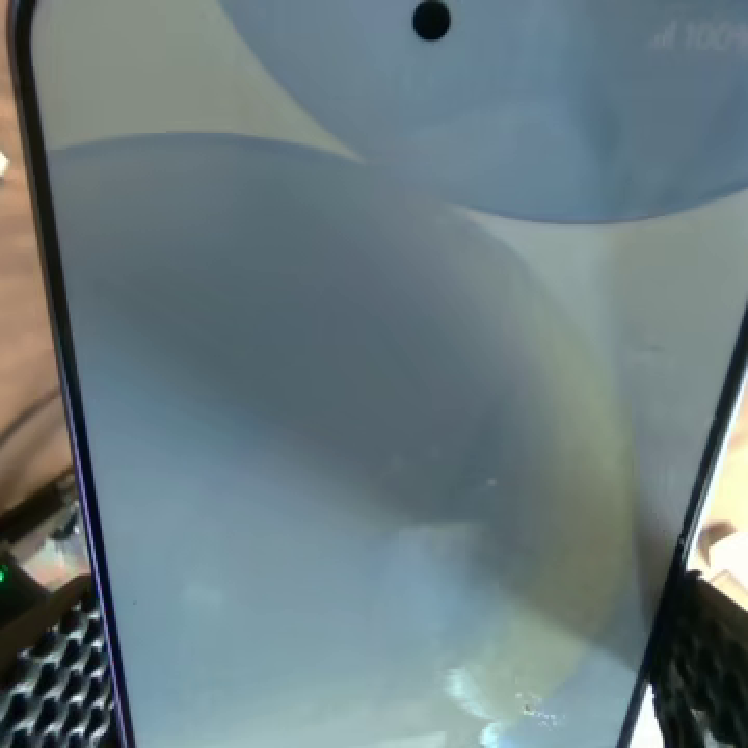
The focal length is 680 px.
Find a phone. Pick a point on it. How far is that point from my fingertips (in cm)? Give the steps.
Where the fingertips would meet: pixel (360, 614), depth ≈ 9.5 cm
Phone: pixel (414, 210), depth ≈ 6.6 cm
Forward = object depth - fingertip depth = 6.6 - 9.5 = -2.9 cm
Right of the fingertips ≈ 0.6 cm
Down from the fingertips ≈ -5.0 cm
Total distance = sqrt(forward^2 + right^2 + down^2) = sqrt((-2.9)^2 + 0.6^2 + (-5.0)^2) = 5.8 cm
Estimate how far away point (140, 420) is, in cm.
7.6
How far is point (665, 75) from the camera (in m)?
0.060
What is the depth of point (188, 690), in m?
0.091
